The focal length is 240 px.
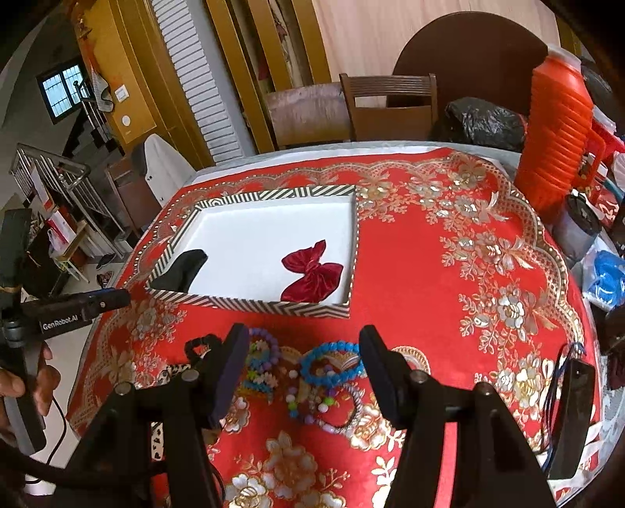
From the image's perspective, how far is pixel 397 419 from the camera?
63 mm

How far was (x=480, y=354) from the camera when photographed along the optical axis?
0.201m

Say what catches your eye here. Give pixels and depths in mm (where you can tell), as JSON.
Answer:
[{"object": "orange ribbed jug", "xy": [557, 129]}, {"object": "striped-rim white tray", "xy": [250, 303], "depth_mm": 283}, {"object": "black bow", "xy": [182, 268], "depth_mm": 348}, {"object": "red velvet bow", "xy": [311, 272], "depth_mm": 300}]

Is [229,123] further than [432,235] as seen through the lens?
Yes

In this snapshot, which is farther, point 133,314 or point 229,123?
point 229,123

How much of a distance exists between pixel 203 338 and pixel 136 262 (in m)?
0.313

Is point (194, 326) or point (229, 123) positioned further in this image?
point (229, 123)

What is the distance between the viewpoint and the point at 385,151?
52.1cm

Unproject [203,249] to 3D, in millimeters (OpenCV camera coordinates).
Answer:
(-182, -33, 415)

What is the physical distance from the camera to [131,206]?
99.8 cm

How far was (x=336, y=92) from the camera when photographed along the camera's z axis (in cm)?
78.4

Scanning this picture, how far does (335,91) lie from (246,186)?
2.105ft

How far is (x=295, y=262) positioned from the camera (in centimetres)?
32.8

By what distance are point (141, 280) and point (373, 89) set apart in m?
0.971

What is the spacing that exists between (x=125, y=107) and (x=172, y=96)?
29.0 cm

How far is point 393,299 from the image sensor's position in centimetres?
27.6

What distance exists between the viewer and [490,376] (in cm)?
18.1

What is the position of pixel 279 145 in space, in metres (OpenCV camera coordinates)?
(-0.106, -0.572, 1.015)
